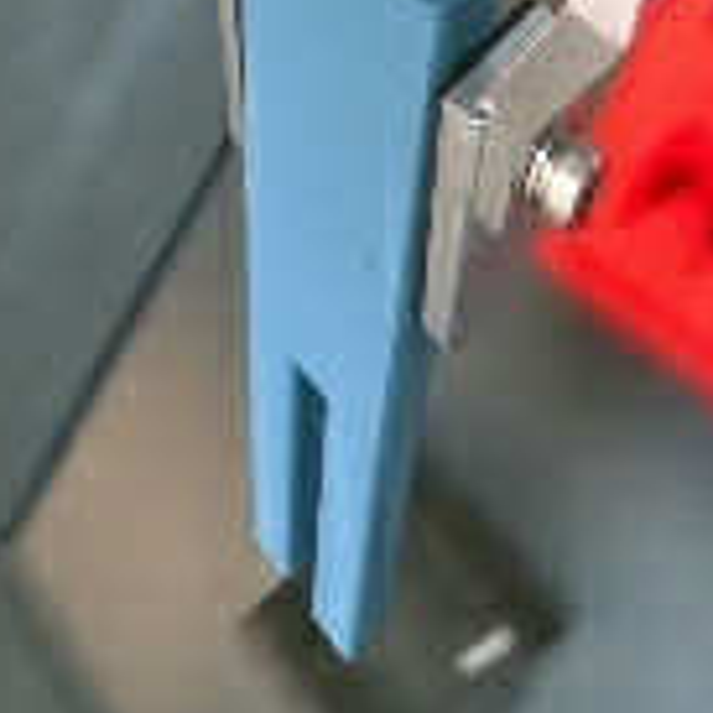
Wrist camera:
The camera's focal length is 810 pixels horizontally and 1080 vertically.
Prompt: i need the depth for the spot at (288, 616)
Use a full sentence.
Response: From the viewpoint of this photo, the spot at (288, 616) is 16.5 in away.

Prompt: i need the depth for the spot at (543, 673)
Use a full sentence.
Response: From the viewpoint of this photo, the spot at (543, 673) is 15.3 in away.

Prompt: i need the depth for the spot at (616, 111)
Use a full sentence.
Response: From the viewpoint of this photo, the spot at (616, 111) is 14.0 in away.

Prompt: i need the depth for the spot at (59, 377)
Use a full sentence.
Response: From the viewpoint of this photo, the spot at (59, 377) is 20.0 in away.

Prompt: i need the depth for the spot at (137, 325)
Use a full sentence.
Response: From the viewpoint of this photo, the spot at (137, 325) is 20.0 in away.

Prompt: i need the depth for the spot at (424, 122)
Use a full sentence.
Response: From the viewpoint of this photo, the spot at (424, 122) is 4.4 in away.

